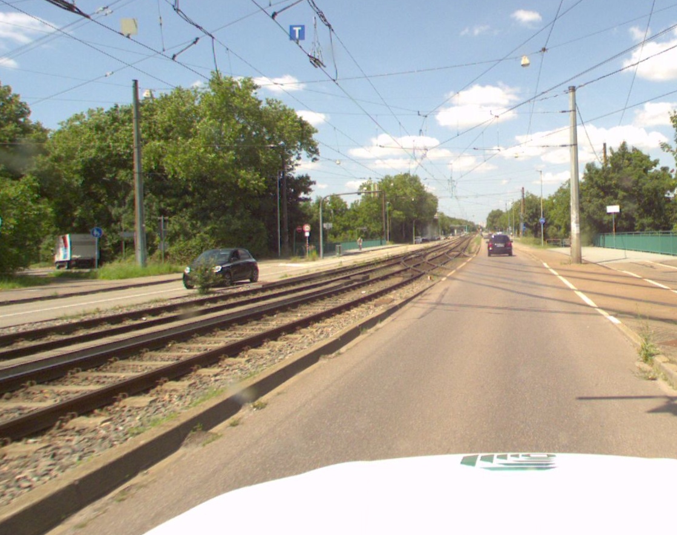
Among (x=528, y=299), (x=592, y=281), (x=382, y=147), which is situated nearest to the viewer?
(x=528, y=299)

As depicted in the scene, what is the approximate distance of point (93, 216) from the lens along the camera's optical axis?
7395cm

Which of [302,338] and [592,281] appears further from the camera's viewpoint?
[592,281]

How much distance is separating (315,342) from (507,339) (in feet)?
8.70

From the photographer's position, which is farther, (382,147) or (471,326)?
(382,147)

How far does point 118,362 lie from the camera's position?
29.2 ft

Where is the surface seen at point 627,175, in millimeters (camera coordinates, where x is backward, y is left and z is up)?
(-47891, -25781, 8129)

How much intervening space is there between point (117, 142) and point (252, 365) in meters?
62.3

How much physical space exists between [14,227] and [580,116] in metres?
28.8

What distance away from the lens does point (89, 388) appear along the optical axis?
23.8 feet

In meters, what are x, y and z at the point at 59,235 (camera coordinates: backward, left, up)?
(-71.29, 27.30, 3.59)

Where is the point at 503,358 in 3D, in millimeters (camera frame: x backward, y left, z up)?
(-6875, -1996, -1091)

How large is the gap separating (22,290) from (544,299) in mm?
23578

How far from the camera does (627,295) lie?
42.1ft

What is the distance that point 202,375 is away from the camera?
748 cm

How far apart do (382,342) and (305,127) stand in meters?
57.0

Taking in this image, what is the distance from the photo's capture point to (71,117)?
73055 millimetres

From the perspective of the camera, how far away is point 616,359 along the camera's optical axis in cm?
642

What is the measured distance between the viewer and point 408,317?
11.2 metres

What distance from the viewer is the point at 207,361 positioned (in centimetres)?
830

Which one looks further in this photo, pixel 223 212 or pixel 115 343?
pixel 223 212

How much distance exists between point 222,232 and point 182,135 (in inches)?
402

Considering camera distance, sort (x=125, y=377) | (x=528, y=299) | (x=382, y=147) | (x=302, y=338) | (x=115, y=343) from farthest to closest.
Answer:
(x=382, y=147), (x=528, y=299), (x=115, y=343), (x=302, y=338), (x=125, y=377)
